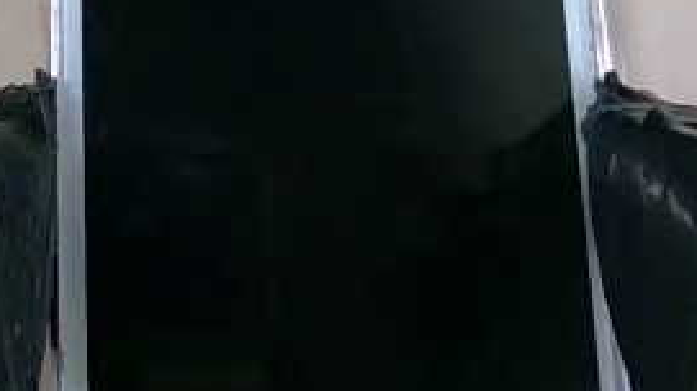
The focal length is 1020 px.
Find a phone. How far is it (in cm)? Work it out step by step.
Pixel: (330, 109)
Endpoints: (49, 58), (604, 42)
Apparent size = √((604 − 49)² + (58 − 42)²) = 555 px
Real size ≈ 5.8 cm
Distance from the camera = focal length × real size / apparent size = 1020 × 5.8 / 555 = 10.7 cm
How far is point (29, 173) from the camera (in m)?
0.09
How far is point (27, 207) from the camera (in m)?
0.09
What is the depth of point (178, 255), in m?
0.10
